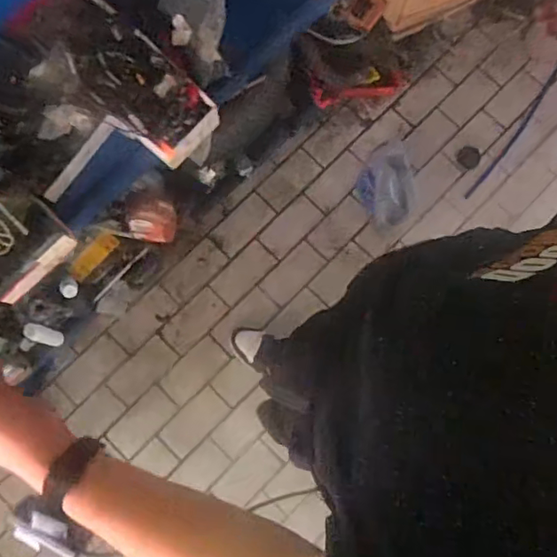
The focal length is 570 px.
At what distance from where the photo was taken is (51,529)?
475 mm

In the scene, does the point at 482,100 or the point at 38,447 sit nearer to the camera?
the point at 38,447

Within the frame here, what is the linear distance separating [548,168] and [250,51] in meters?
1.119

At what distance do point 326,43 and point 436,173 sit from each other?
0.570 m

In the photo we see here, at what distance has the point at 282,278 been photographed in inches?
67.41

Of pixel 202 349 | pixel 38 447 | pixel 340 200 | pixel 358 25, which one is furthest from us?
pixel 340 200

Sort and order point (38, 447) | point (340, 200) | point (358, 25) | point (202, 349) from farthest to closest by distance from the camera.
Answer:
point (340, 200) > point (202, 349) > point (358, 25) > point (38, 447)

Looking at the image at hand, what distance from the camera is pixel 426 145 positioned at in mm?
1796

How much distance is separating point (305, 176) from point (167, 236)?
56.0cm

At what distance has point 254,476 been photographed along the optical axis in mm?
1583

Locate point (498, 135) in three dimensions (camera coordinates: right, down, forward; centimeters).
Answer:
(70.8, -46.0, 182.3)

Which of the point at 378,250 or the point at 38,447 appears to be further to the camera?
the point at 378,250

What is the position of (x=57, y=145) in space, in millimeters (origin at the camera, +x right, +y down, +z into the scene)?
(-384, -230, 977)

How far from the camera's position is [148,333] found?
1.637m

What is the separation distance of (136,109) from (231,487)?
1.066m

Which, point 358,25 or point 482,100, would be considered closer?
point 358,25

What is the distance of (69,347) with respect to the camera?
1.592 meters

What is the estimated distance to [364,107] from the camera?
181.7 centimetres

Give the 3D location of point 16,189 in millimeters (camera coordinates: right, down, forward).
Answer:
(-431, -147, 927)

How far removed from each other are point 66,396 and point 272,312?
0.631 meters

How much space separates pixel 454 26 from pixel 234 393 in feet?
4.502

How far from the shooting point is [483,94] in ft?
6.196

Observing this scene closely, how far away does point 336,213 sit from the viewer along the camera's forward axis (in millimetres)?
1766
